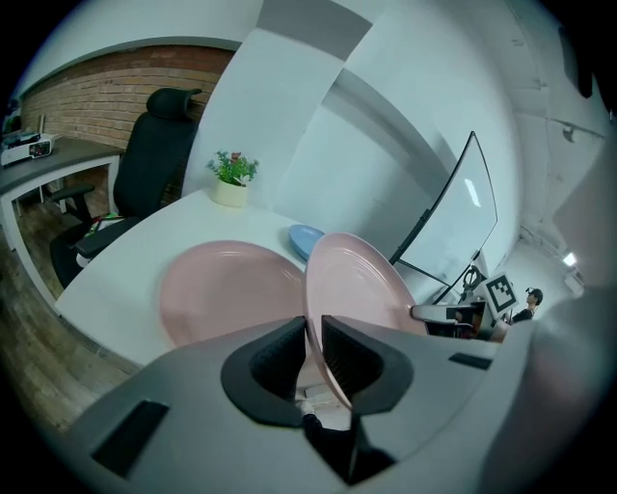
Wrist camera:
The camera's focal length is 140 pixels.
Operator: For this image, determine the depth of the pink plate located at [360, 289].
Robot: about 19.7 cm
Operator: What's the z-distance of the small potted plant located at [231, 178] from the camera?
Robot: about 42.2 cm
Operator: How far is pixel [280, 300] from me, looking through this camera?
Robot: about 25.2 cm
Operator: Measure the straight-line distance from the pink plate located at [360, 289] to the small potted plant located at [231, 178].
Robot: about 49.3 cm
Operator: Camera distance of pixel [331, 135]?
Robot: about 64.7 cm
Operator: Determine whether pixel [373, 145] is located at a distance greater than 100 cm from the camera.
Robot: no
